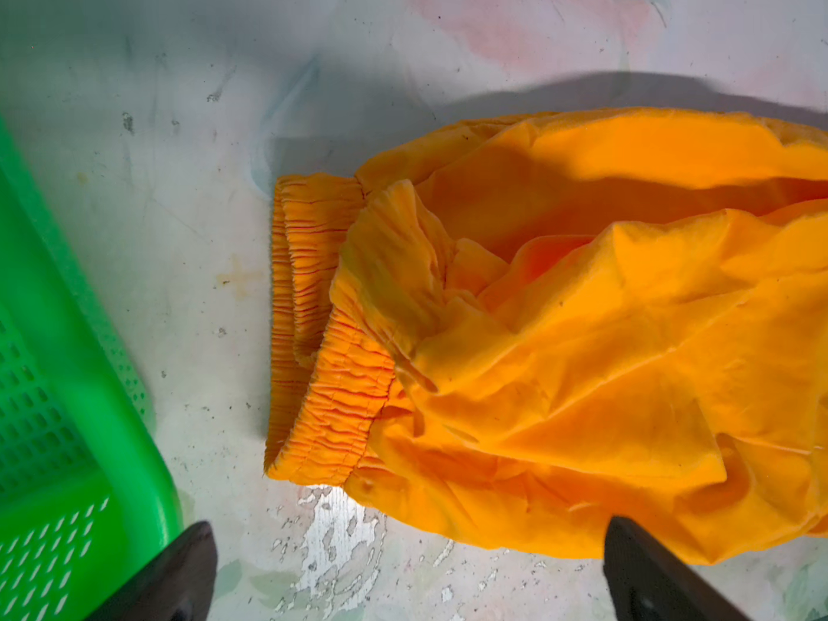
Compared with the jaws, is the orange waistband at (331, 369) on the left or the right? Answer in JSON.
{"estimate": "left"}
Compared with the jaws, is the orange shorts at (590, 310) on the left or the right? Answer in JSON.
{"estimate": "right"}
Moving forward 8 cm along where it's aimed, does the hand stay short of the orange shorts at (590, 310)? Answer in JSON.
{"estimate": true}
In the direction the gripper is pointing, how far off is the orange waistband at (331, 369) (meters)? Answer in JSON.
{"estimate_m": 0.095}
